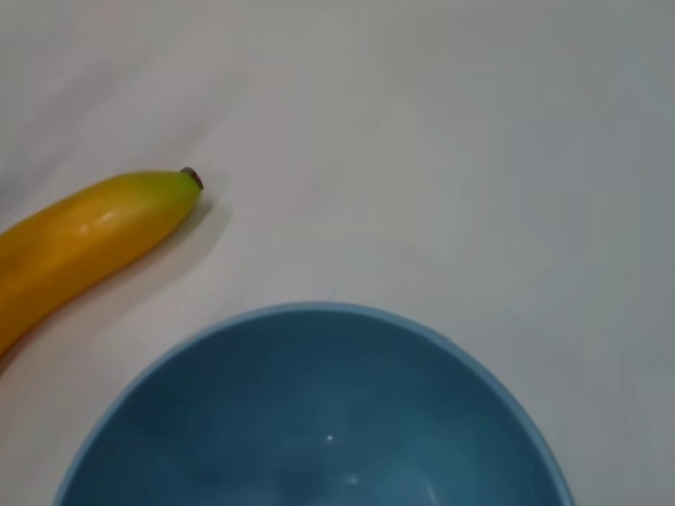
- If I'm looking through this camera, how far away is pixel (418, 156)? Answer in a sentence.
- Measured from the camera, pixel (418, 156) is 32.8 cm away.
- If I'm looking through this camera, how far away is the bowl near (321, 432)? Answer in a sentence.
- Measured from the camera, the bowl near (321, 432) is 25.2 cm away.
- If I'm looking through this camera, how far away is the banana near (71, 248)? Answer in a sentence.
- Measured from the camera, the banana near (71, 248) is 31.7 cm away.
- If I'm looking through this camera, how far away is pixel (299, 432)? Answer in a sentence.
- Measured from the camera, pixel (299, 432) is 25.2 cm away.
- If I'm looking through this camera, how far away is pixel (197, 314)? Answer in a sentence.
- Measured from the camera, pixel (197, 314) is 32.2 cm away.
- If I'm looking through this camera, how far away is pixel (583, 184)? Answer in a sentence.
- Measured from the camera, pixel (583, 184) is 29.8 cm away.
